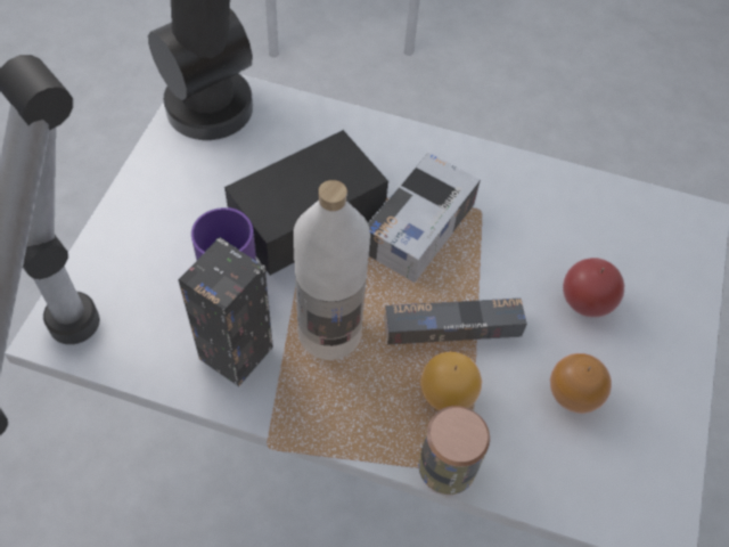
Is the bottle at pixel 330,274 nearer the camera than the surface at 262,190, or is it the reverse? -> The bottle at pixel 330,274
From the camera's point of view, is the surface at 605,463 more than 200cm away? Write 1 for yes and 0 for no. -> 0
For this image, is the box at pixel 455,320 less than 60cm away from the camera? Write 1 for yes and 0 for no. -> 0
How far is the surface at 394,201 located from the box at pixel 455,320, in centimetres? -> 20.1cm
